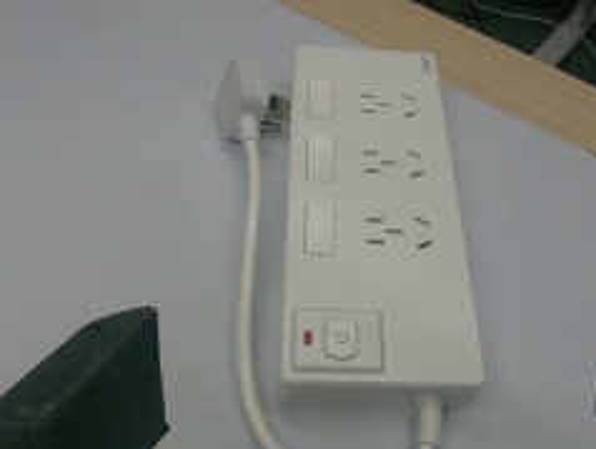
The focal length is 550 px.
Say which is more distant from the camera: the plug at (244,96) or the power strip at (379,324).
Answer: plug
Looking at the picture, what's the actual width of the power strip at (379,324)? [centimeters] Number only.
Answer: 8.3
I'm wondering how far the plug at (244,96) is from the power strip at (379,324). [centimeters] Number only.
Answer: 14.4
